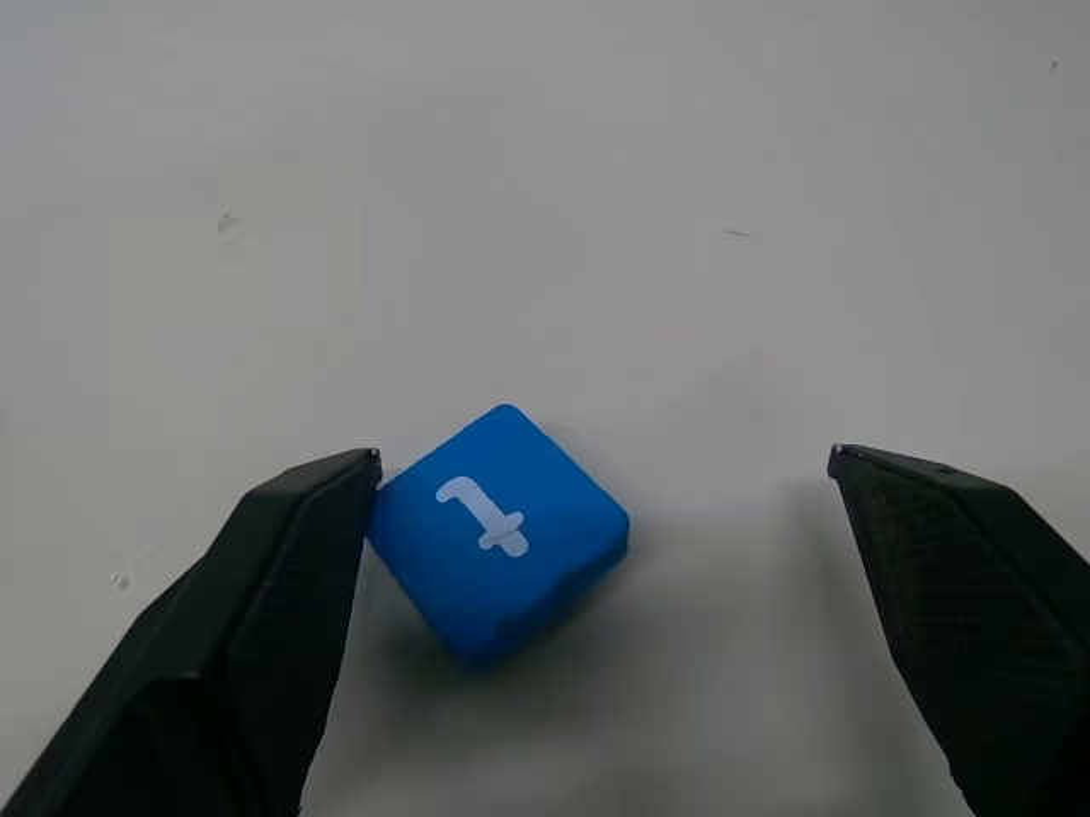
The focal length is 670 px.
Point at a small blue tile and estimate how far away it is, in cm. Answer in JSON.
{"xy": [494, 531], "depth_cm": 9.5}
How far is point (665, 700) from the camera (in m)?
0.094
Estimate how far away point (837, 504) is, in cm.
10.7
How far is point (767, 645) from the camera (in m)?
0.096
